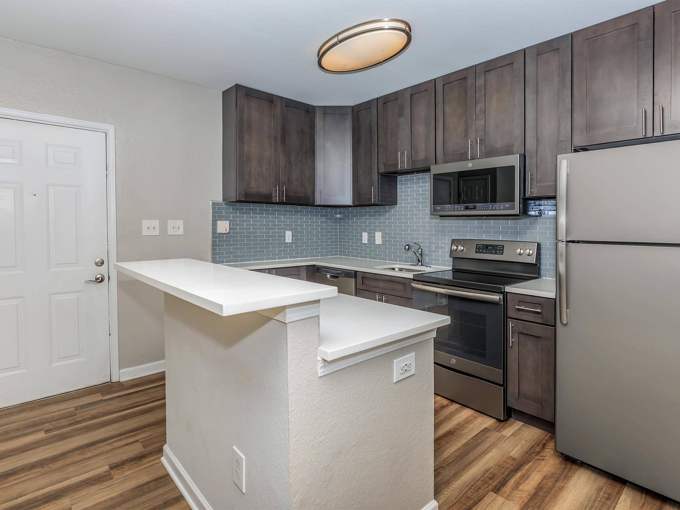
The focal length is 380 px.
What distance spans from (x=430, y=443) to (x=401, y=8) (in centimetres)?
225

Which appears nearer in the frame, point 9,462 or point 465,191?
point 9,462

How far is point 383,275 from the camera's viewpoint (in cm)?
331

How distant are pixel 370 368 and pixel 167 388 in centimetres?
131

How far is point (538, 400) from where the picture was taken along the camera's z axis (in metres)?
2.37

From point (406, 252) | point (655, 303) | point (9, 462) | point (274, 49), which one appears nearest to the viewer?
point (655, 303)

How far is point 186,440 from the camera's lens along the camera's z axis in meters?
1.84

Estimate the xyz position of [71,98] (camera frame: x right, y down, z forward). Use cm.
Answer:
(-198, -116, 284)

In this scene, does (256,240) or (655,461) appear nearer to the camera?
(655,461)

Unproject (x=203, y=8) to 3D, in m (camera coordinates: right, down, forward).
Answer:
(-0.77, -1.40, 2.18)

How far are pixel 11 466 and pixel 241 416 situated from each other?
1639 mm

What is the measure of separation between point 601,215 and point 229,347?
184 cm

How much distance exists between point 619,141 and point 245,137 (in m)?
2.81

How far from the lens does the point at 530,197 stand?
2.64 meters

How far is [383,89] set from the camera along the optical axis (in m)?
3.48

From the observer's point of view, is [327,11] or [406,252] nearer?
[327,11]

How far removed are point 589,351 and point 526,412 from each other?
0.71 meters

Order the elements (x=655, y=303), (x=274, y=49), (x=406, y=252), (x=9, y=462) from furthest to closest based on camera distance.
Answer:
(x=406, y=252), (x=274, y=49), (x=9, y=462), (x=655, y=303)

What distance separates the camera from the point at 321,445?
47.2 inches

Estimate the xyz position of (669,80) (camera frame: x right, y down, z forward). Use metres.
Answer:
(1.74, -0.92, 2.03)

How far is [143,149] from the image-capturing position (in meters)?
3.18

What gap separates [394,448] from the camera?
1440mm

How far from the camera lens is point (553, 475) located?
198 cm
